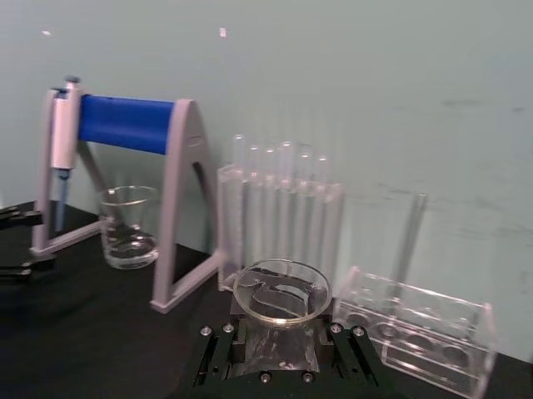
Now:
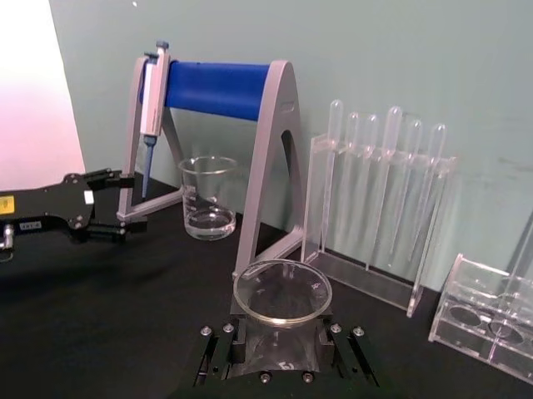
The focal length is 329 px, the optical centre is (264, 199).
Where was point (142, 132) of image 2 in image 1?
[54, 166]
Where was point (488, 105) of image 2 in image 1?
[362, 139]
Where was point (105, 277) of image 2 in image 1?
[11, 318]
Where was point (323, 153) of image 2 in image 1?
[231, 182]
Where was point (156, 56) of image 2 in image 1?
[65, 91]
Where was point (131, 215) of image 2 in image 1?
[47, 250]
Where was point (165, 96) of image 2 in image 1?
[78, 130]
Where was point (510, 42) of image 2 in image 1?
[371, 89]
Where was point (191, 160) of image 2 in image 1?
[110, 191]
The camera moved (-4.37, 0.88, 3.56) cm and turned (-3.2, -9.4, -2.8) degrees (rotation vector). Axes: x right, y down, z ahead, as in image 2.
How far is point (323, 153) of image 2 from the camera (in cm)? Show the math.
Same point in image 1: (231, 182)
Lens distortion: small
With the camera's turn undone = (231, 182) rotated by (3.2, 9.4, 2.8) degrees = (286, 163)
Disparity in x = 286 - 323 = -37 px
Pixels from centre = 286 - 264 = 22 px
Depth = (focal length * move right - pixels from centre * move ahead) / disparity = (329 * (-4.37) - 22 * 3.56) / (-37) = (-1437.73 - 78.32) / (-37) = -1516.05 / (-37) = 41.0 cm
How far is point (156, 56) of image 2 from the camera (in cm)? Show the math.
Same point in image 1: (65, 91)
Lens distortion: small
With the camera's turn undone = (65, 91) rotated by (3.2, 9.4, 2.8) degrees = (135, 72)
Disparity in x = 135 - 156 = -21 px
Pixels from centre = 135 - 264 = -129 px
Depth = (focal length * move right - pixels from centre * move ahead) / disparity = (329 * (-4.37) - (-129) * 3.56) / (-21) = (-1437.73 - (-459.24)) / (-21) = -978.49 / (-21) = 46.6 cm
